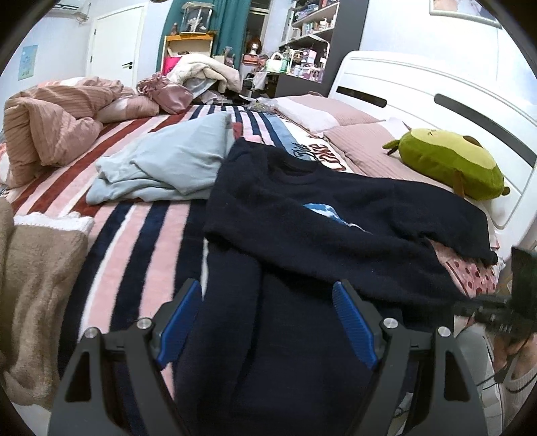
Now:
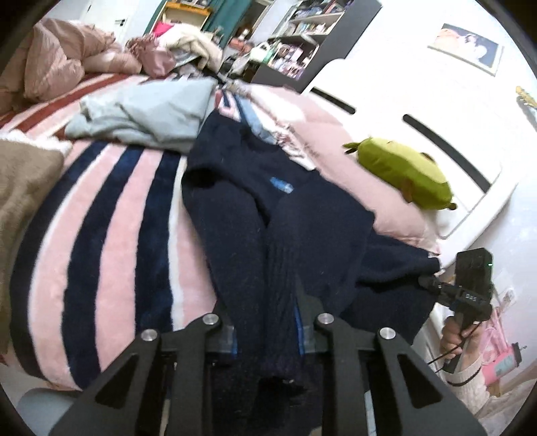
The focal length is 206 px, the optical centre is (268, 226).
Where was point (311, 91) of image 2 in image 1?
[337, 91]
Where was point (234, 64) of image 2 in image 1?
[254, 80]
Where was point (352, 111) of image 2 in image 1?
[383, 104]
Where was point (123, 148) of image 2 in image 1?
[148, 207]
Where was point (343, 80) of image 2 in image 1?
[365, 73]
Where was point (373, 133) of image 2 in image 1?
[410, 123]
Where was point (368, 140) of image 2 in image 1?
[408, 135]
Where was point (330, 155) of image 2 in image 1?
[372, 160]
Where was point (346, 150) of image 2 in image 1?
[387, 151]
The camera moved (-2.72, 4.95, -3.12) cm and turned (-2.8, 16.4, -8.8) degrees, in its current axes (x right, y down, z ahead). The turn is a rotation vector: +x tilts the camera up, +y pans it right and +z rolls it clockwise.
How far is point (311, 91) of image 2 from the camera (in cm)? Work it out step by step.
Same point in image 1: (337, 91)
Lens distortion: too large to triangulate
Depth ≈ 130.2 cm
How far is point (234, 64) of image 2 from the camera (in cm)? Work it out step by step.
Same point in image 1: (254, 80)
Lens distortion: too large to triangulate
Depth ≈ 153.1 cm
